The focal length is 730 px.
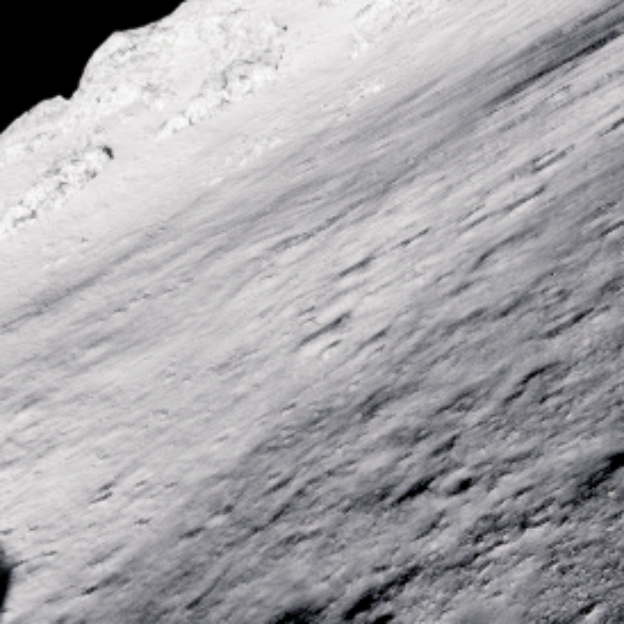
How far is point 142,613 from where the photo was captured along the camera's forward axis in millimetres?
12675

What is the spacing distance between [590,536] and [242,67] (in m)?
62.4

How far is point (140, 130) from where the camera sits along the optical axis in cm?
6660

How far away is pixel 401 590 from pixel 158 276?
1180 inches

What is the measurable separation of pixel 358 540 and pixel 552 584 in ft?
11.9

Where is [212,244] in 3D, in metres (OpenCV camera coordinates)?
(-4.72, -3.03, 36.41)

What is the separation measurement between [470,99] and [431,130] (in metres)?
3.29

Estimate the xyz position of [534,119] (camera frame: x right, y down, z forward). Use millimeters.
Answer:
(6639, -5572, 22625)

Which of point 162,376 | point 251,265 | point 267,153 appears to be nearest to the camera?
point 162,376

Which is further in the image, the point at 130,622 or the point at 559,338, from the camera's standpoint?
the point at 130,622

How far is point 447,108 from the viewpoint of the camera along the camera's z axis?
35.0m

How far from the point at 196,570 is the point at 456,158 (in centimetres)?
1654

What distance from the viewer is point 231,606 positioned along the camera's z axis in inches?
418

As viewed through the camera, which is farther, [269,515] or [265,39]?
[265,39]

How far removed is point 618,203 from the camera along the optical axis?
13.3m

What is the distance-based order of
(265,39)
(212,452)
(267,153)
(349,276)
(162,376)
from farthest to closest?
(265,39) → (267,153) → (162,376) → (349,276) → (212,452)

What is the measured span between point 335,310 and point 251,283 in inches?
315

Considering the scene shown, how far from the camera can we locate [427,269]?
1770 centimetres

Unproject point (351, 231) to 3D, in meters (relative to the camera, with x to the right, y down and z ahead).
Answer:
(1.36, -2.56, 24.98)

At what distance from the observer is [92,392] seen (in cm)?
2705

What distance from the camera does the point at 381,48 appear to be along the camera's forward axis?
57.7 metres

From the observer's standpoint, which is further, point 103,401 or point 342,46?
point 342,46

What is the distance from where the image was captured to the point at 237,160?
178 feet
